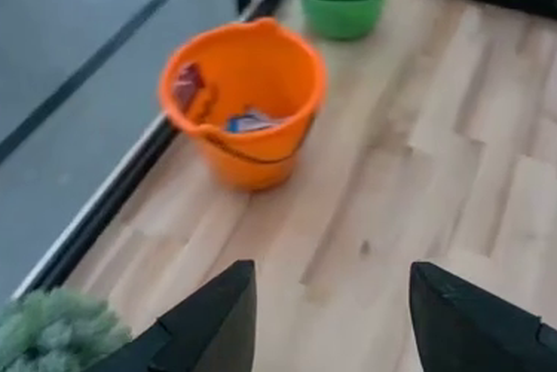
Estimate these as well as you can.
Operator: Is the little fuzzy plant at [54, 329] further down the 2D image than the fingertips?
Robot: yes
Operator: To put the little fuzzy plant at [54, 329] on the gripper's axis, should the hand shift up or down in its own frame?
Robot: down
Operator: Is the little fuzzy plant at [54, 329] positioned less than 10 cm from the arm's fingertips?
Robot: no
